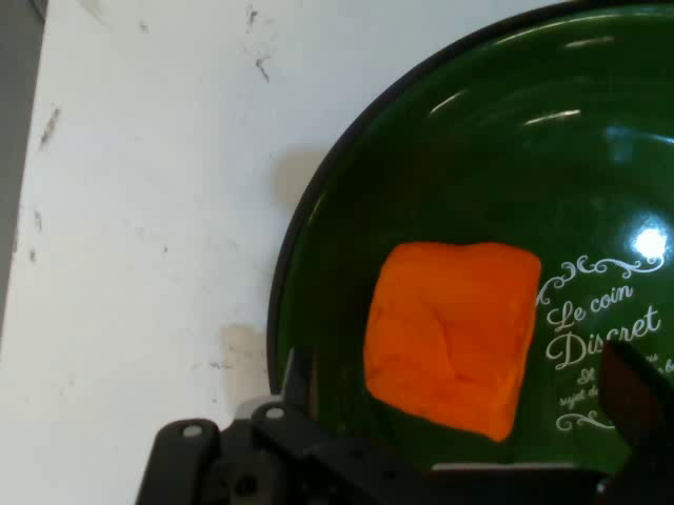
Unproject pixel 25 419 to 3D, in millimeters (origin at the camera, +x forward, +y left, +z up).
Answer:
(292, 141, -76)

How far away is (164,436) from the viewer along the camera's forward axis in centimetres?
11.9

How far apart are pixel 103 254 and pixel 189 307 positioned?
0.148 ft

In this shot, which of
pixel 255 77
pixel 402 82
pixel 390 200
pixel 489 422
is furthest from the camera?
pixel 255 77

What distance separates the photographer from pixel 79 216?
0.278 metres

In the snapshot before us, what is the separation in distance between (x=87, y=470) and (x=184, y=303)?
0.090 metres

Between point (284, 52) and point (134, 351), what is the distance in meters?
0.141

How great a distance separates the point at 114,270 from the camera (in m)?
0.276

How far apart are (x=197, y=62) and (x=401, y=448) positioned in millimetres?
174

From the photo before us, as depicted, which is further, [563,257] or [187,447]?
[563,257]

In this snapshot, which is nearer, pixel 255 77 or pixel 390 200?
pixel 390 200

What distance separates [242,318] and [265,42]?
111 mm

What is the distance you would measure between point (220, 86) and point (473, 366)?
0.152 meters

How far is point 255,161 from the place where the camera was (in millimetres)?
257

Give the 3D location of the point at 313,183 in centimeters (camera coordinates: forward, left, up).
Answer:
(21.9, 0.8, 2.4)

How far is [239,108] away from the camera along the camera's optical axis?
257 mm

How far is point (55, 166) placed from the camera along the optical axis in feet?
0.914

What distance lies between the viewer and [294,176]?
25.3cm

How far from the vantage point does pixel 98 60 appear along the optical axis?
270 millimetres

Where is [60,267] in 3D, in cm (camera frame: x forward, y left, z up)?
(28.2, 12.2, -0.7)

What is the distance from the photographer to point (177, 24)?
260 mm

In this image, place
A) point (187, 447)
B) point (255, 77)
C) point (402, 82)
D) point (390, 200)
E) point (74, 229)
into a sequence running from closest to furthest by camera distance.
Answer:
point (187, 447) < point (402, 82) < point (390, 200) < point (255, 77) < point (74, 229)

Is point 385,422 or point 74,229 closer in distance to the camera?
point 385,422
